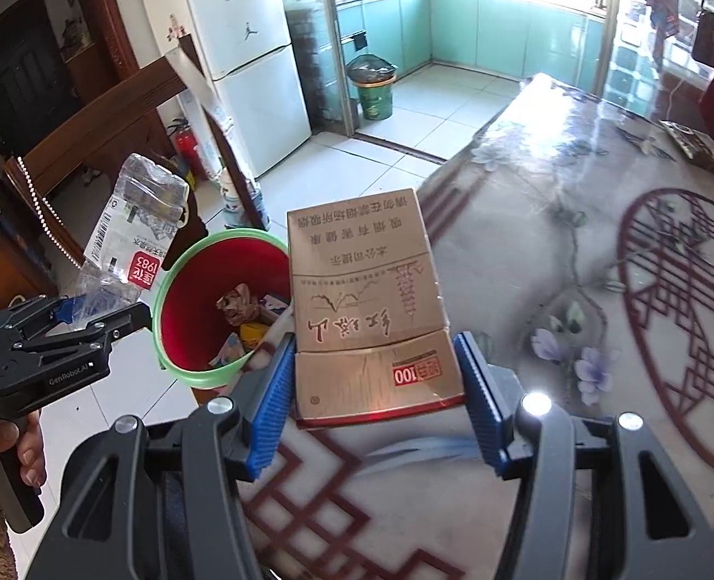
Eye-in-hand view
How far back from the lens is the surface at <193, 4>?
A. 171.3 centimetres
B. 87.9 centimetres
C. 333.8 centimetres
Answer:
B. 87.9 centimetres
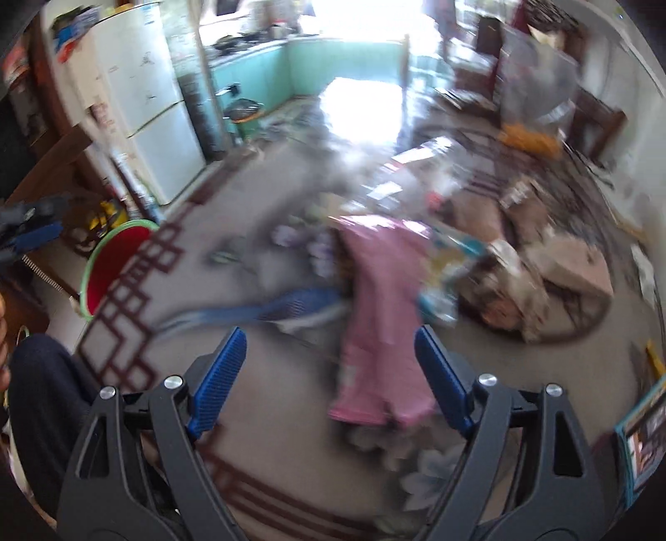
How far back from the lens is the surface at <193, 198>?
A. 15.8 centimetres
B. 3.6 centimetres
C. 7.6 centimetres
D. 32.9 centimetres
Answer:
D. 32.9 centimetres
